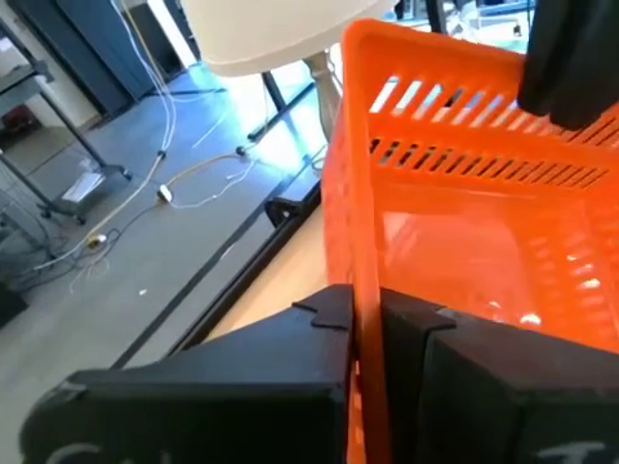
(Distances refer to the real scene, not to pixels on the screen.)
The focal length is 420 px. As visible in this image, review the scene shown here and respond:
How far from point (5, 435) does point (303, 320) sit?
229.9cm

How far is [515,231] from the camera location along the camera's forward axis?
8.40 inches

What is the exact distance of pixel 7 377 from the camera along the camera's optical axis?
2.061 metres

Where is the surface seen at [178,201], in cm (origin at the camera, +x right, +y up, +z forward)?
(-87.8, 20.4, 281.6)

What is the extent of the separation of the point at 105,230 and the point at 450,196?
3051 millimetres

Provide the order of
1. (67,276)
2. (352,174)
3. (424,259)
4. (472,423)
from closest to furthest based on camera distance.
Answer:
(472,423) → (352,174) → (424,259) → (67,276)

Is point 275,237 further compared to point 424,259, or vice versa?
point 275,237

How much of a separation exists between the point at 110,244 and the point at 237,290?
2.393 meters

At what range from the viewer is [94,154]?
3.426 metres

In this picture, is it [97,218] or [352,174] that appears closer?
[352,174]

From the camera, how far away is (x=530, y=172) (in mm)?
206

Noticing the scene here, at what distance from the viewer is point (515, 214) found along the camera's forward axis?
217 mm

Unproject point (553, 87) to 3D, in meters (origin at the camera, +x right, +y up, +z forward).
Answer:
(0.075, 0.045, 0.126)

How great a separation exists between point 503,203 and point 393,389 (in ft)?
0.554

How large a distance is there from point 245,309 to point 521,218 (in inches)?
18.28

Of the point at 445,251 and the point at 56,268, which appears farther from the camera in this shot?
the point at 56,268

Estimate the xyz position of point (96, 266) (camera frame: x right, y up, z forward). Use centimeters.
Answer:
(-130.7, -20.9, 256.1)

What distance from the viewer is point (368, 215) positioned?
104mm

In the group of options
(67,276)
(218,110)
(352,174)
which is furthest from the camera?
(218,110)

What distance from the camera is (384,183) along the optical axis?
200 millimetres

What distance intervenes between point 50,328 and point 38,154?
8.388 ft

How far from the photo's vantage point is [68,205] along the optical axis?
310.8cm

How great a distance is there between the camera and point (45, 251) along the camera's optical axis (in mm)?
2926
